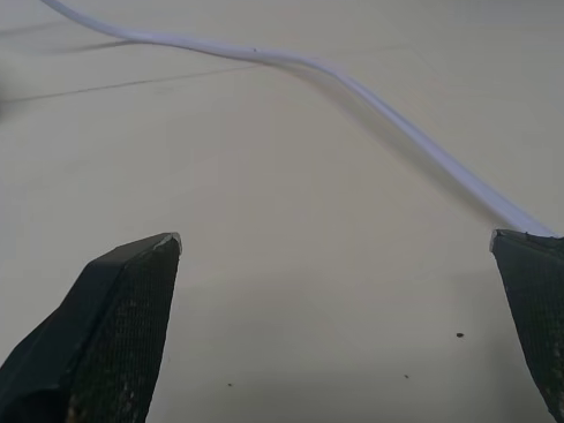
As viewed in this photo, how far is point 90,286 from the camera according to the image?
72mm

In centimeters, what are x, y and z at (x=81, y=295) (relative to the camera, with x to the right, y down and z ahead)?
(-3.0, 1.3, 7.0)

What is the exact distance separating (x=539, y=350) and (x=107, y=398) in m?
0.07

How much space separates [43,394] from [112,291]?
1.7 centimetres

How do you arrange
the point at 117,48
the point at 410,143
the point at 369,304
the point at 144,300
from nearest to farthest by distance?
1. the point at 144,300
2. the point at 369,304
3. the point at 410,143
4. the point at 117,48

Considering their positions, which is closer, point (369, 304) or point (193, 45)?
point (369, 304)

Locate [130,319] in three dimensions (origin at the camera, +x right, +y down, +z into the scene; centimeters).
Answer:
(-2.4, 1.8, 7.5)

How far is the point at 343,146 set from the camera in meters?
0.18

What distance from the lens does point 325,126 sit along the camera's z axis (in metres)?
0.19

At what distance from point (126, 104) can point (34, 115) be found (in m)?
0.04

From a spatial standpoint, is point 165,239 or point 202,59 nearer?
point 165,239

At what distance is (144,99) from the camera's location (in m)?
0.21

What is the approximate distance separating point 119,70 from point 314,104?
0.334 feet

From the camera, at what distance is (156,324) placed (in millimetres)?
87

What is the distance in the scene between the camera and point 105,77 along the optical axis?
0.23 metres

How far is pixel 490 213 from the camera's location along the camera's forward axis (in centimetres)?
14.0

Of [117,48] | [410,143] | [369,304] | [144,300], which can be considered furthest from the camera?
[117,48]

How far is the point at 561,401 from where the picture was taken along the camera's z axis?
2.91 inches

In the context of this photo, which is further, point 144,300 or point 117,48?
point 117,48

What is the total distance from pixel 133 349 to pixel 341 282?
0.06 meters

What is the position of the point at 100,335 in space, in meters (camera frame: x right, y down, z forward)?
(-0.026, 0.018, 0.065)

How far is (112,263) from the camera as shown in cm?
7.6

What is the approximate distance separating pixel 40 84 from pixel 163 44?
0.208ft
